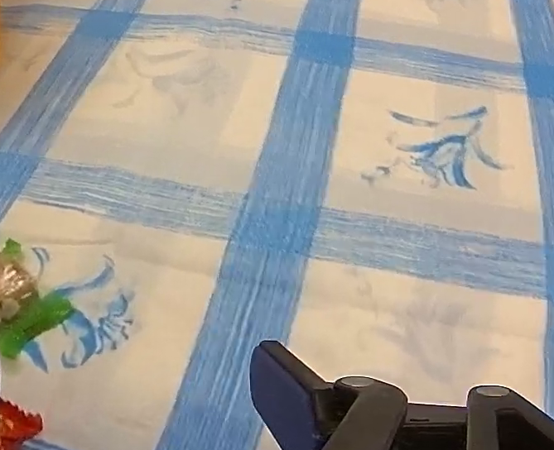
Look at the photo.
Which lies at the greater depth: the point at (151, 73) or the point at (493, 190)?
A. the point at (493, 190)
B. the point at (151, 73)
B
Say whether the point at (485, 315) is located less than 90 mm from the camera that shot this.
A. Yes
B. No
B
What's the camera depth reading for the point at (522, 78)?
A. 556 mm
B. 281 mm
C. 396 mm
B
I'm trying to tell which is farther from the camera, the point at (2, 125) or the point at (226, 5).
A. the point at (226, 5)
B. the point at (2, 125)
A
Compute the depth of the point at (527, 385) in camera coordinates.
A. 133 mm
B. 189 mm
B
